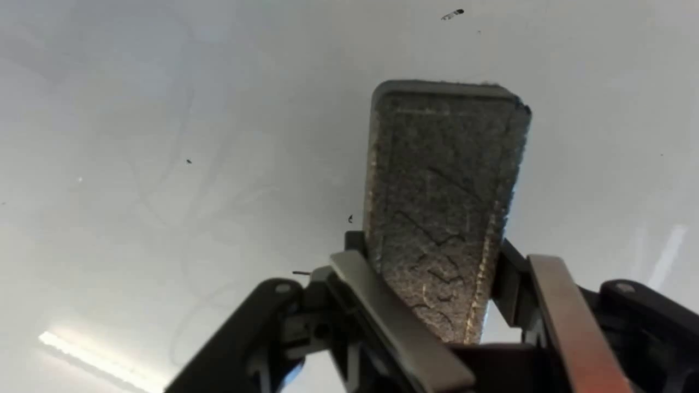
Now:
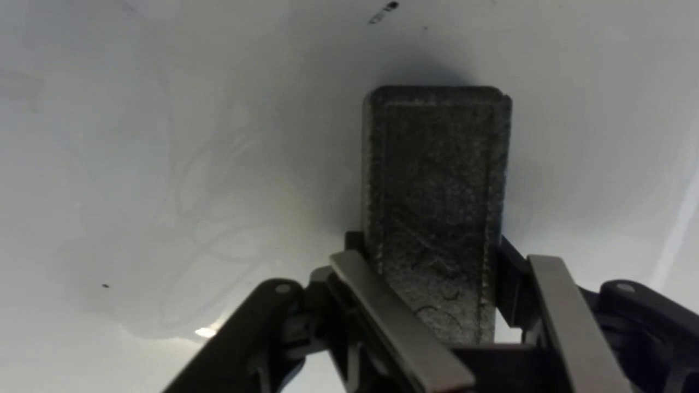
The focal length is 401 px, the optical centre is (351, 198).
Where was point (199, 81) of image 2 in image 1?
[312, 24]
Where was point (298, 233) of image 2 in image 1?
[353, 155]
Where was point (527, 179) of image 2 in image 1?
[531, 153]
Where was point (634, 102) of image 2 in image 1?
[611, 115]
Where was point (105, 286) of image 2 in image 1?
[187, 164]
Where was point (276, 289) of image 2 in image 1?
on the gripper
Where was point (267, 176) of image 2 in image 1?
[343, 104]
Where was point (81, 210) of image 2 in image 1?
[191, 98]
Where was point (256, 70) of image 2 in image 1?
[355, 27]
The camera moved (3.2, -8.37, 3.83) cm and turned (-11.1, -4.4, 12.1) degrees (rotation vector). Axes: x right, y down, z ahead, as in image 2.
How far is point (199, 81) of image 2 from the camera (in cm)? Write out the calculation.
In image 1: (312, 24)
Lens distortion: small
Without the rotation = (312, 24) rotated by (11.1, 4.4, -12.1) degrees = (292, -65)
Disparity in y = -65 - 81 = -146 px
Pixels from centre = -65 - 198 = -263 px
Depth = (focal length * move down - pixels from centre * move ahead) / disparity = (401 * (-8.37) - (-263) * 3.83) / (-146) = (-3356.37 - (-1007.29)) / (-146) = -2349.08 / (-146) = 16.1 cm
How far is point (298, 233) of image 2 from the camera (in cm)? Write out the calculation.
In image 1: (353, 155)
Lens distortion: small
Without the rotation = (353, 155) rotated by (11.1, 4.4, -12.1) degrees = (367, 71)
Disparity in y = 71 - 233 = -162 px
Pixels from centre = 71 - 198 = -127 px
Depth = (focal length * move down - pixels from centre * move ahead) / disparity = (401 * (-8.37) - (-127) * 3.83) / (-162) = (-3356.37 - (-486.41)) / (-162) = -2869.96 / (-162) = 17.7 cm
